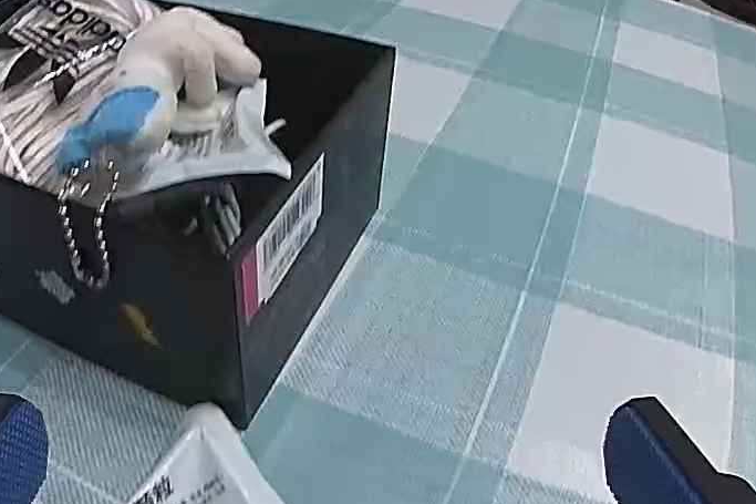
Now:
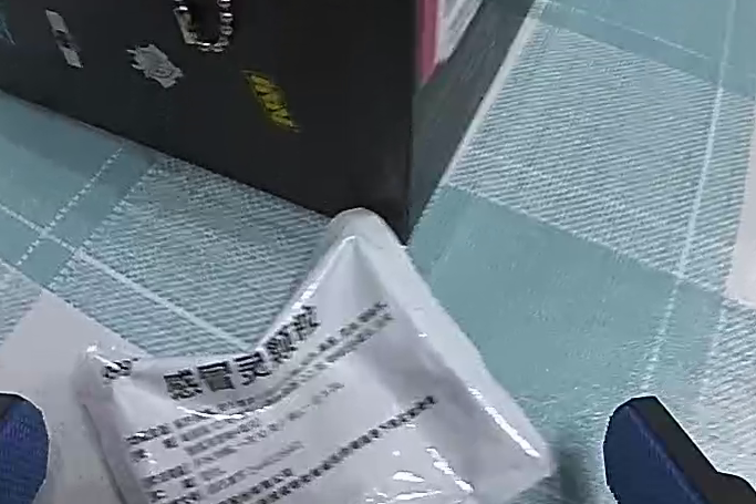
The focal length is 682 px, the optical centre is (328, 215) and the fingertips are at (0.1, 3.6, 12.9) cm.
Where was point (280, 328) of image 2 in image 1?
[144, 493]
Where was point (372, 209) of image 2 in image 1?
[218, 405]
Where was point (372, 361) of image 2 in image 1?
out of view
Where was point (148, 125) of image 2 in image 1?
[50, 325]
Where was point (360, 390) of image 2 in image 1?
out of view
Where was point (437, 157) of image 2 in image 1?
[271, 364]
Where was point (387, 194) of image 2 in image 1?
[228, 395]
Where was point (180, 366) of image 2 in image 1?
out of view
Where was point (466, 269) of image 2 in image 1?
[291, 450]
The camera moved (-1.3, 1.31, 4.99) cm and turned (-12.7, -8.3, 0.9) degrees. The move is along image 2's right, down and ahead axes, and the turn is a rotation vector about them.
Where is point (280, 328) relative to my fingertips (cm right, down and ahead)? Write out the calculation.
Match in image 1: (144, 493)
Lens distortion: too large to triangulate
Depth ≈ 13.3 cm
Right of the camera = (x - centre x) · depth / focal length = (280 - 328) · 13.3 / 682 = -0.9 cm
Down from the camera = (y - centre y) · depth / focal length = (328 - 215) · 13.3 / 682 = 2.2 cm
Offset = (right, down, depth) - fingertips = (-0.9, 2.2, 13.3) - (0.1, 3.6, 12.9) = (-1.0, -1.4, 0.4) cm
Is that point where the fingertips would close? maybe
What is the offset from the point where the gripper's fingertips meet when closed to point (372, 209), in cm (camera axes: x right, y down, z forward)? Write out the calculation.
Match in image 1: (218, 405)
Lens distortion: too large to triangulate
Depth ≈ 15.3 cm
Right of the camera = (x - centre x) · depth / focal length = (372 - 328) · 15.3 / 682 = 1.0 cm
Down from the camera = (y - centre y) · depth / focal length = (209 - 215) · 15.3 / 682 = -0.1 cm
Offset = (right, down, depth) - fingertips = (1.0, -0.1, 15.3) - (0.1, 3.6, 12.9) = (0.9, -3.7, 2.4) cm
Is that point where the fingertips would close? no
